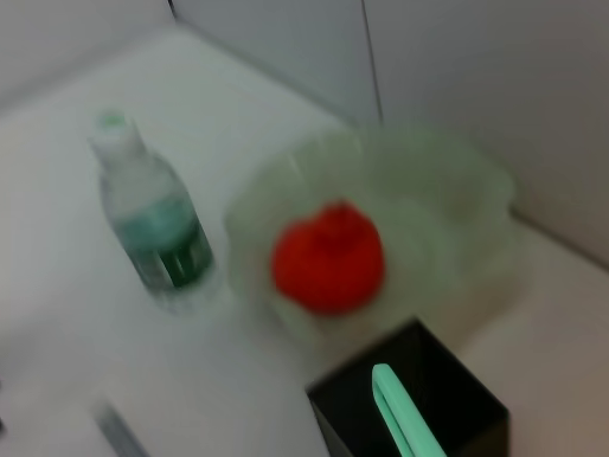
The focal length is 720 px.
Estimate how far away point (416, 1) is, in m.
0.52
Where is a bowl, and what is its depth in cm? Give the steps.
Position in the image: (430, 232)
Edge pixels: (234, 292), (494, 163)
Apparent span = sqrt((494 - 234)^2 + (292 - 163)^2) = 290 px
True span: about 21.5 cm
Depth = focal length * true span / apparent span = 720 * 21.5 / 290 = 53.4 cm
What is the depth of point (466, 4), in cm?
47.7
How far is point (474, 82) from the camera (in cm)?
51.5
